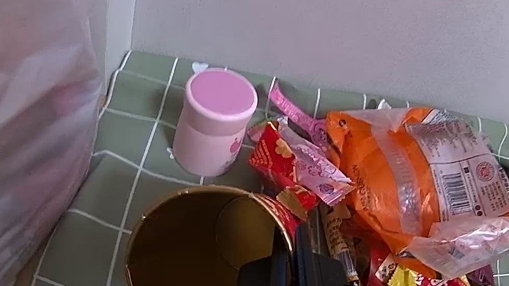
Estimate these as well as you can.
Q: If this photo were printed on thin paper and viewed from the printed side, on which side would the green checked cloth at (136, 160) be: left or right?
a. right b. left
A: b
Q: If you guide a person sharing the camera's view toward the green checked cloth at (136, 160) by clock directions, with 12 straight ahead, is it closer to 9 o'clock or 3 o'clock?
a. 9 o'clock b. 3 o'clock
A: a
